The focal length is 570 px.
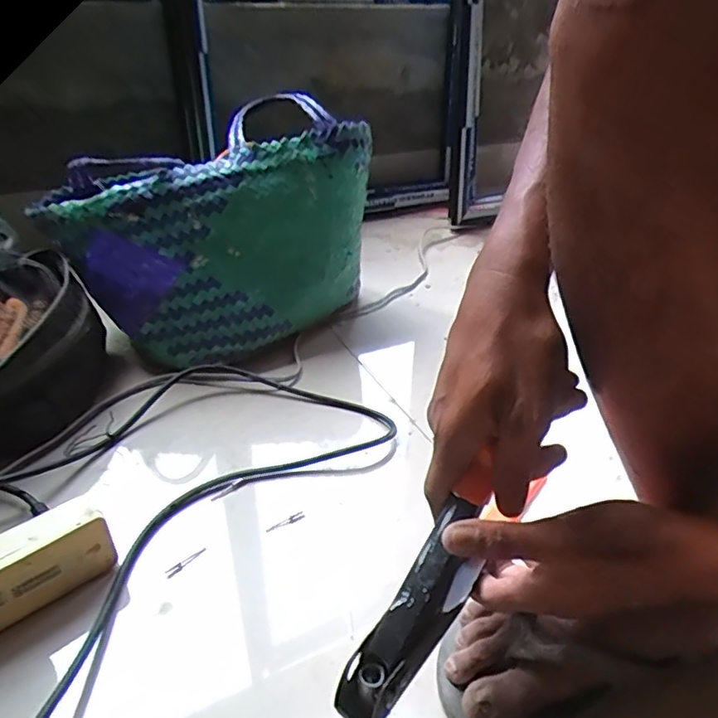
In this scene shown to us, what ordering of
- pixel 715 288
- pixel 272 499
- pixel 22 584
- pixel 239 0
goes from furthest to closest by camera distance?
pixel 239 0, pixel 272 499, pixel 22 584, pixel 715 288

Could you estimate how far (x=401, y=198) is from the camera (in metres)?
1.276

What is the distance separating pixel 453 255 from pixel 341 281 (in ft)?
1.179

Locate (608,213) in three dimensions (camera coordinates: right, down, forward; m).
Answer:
(0.105, -0.061, 0.238)

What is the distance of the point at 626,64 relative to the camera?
0.646ft

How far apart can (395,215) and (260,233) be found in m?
0.593

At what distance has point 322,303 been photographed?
0.787 m

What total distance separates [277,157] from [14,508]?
49.2 centimetres

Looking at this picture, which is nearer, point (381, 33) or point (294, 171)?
point (294, 171)

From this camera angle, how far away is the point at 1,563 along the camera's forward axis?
410mm

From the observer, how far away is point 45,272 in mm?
738

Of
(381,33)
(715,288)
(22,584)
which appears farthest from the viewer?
(381,33)

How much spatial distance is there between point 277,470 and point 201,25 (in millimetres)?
814

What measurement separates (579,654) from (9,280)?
0.744m

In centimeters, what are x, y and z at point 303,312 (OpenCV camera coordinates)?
(-7.5, -6.3, 76.6)

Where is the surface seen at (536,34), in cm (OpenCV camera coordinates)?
(44.6, -81.3, 141.9)

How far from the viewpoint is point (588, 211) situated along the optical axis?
0.795ft

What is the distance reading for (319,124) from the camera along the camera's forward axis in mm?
741

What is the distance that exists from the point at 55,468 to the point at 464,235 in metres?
0.896

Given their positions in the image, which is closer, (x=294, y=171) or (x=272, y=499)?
(x=272, y=499)

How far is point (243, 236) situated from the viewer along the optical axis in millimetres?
699

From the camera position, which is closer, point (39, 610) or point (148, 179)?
point (39, 610)

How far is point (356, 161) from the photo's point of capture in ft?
2.488
